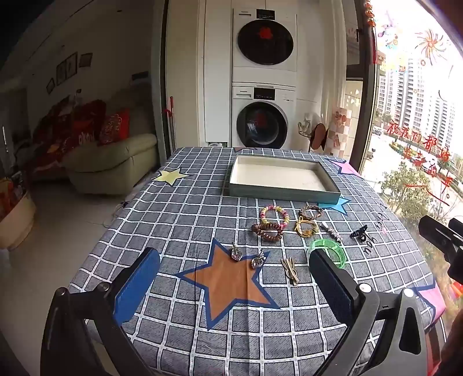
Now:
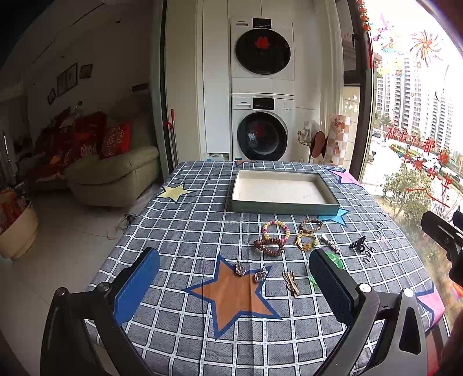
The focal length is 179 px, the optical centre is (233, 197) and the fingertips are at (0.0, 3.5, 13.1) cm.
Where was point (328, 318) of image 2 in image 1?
[329, 309]
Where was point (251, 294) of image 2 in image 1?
[247, 280]
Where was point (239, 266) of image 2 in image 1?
[235, 251]
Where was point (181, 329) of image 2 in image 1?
[171, 317]
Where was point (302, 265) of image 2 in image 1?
[302, 252]
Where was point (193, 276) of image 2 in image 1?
[186, 261]
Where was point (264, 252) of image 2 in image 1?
[262, 237]
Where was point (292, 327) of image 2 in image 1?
[291, 318]
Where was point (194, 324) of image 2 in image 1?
[186, 312]
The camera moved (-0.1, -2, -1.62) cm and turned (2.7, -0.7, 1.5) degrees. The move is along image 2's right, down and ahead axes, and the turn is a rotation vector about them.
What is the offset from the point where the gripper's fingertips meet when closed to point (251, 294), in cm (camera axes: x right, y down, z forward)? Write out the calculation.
Match in image 1: (247, 280)
Lens distortion: too large to triangulate
Depth ~ 26.5 cm
Right of the camera ~ 2.9 cm
Down from the camera ~ 15.9 cm
Offset = (right, down, depth) - fingertips = (2.9, 15.9, 26.5) - (0.0, 3.5, 13.1) = (2.9, 12.4, 13.4) cm
Would closing now pinch that exact spot? no
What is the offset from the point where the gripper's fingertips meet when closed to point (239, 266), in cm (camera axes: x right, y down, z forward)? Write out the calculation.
Match in image 1: (235, 251)
Lens distortion: small
Corrected for the turn = (235, 251) rotated by (-2.7, 0.7, -1.5) degrees = (239, 260)
Disparity in y = 260 - 266 = -6 px, too small to triangulate
Depth ~ 31.3 cm
Right of the camera ~ 1.1 cm
Down from the camera ~ 12.6 cm
Offset = (right, down, depth) - fingertips = (1.1, 12.6, 31.3) - (0.0, 3.5, 13.1) = (1.1, 9.1, 18.2) cm
Would closing now pinch that exact spot? no
